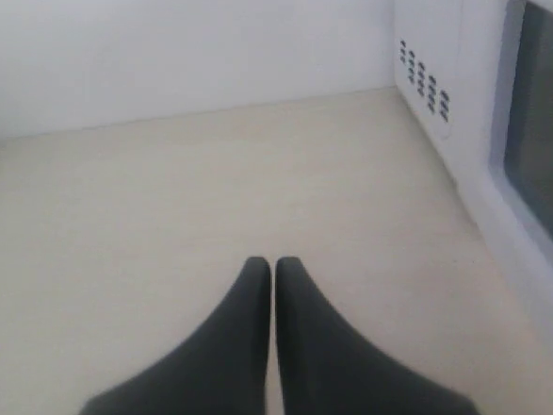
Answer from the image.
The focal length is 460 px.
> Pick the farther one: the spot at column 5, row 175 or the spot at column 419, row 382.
spot at column 5, row 175
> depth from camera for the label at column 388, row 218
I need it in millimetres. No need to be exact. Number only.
Not in the image
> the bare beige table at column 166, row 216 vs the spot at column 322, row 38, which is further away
spot at column 322, row 38
